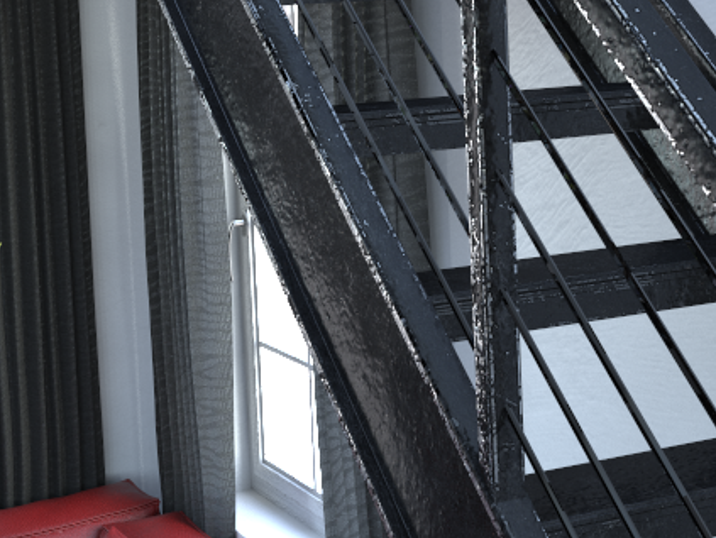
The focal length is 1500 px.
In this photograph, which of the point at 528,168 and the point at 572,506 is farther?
the point at 528,168

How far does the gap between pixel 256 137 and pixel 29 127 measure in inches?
101

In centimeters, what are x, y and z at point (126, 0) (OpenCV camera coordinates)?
(-69, -80, 440)

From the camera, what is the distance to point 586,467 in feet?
5.15

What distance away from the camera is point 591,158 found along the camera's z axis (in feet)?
8.55

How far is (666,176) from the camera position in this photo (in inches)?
78.6

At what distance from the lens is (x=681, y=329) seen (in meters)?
2.47

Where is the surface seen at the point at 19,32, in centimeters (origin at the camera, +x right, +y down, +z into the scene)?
(-95, -66, 413)

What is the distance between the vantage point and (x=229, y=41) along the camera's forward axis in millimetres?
1785

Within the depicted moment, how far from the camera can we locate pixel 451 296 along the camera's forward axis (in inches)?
55.7

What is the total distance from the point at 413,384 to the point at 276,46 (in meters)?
0.42

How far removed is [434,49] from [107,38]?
1.67m

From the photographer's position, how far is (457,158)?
9.76ft

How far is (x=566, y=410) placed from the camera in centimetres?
128

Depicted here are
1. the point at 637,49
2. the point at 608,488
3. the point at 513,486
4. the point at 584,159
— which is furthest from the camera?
the point at 584,159

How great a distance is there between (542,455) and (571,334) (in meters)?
0.26

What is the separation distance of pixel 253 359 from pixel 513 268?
2987 millimetres

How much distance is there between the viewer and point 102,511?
4232mm

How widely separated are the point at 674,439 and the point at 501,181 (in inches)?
51.6

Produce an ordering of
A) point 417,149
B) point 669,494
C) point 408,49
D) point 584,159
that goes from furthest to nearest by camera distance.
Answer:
point 408,49 > point 584,159 > point 417,149 > point 669,494

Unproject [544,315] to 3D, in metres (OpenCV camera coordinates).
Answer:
(0.19, 0.05, 1.63)

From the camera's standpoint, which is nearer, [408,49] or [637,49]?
[637,49]
